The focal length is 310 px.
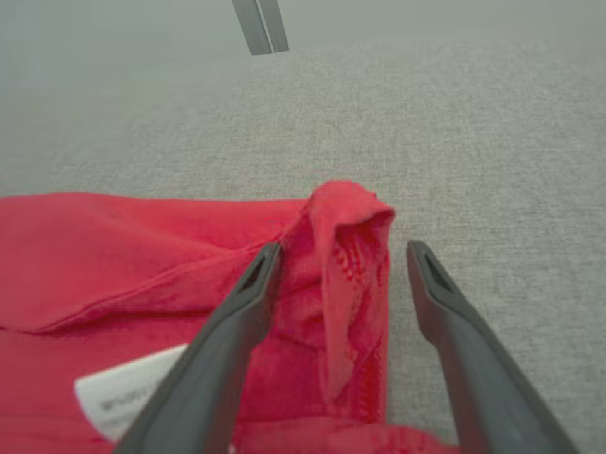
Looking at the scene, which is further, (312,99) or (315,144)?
(312,99)

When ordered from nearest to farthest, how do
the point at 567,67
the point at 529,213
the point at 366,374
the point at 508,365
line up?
1. the point at 508,365
2. the point at 366,374
3. the point at 529,213
4. the point at 567,67

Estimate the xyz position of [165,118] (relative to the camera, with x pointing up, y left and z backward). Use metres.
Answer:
(0.078, 0.098, -0.233)

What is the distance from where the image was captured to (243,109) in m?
0.22

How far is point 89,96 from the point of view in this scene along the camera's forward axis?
0.31 metres

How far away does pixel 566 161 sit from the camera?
0.431ft

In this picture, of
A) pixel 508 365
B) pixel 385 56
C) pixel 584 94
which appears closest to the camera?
pixel 508 365

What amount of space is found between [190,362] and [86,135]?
9.62 inches

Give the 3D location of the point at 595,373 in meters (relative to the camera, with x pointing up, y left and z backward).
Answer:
(-0.044, -0.087, -0.083)

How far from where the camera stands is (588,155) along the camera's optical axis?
0.429ft

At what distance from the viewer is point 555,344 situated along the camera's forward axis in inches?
3.54

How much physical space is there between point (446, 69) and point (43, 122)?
13.36 inches

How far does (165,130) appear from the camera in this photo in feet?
0.73

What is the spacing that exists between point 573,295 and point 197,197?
166 millimetres

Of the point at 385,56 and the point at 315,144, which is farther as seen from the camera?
the point at 385,56

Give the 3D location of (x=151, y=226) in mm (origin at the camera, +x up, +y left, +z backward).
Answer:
(0, 70, -152)

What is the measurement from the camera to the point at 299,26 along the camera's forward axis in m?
0.54

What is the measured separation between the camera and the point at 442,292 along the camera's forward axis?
0.08 metres

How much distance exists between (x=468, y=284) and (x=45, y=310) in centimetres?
16.9

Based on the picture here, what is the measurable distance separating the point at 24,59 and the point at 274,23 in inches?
22.02

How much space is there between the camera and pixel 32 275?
0.15m

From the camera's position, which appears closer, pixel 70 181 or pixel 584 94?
pixel 584 94
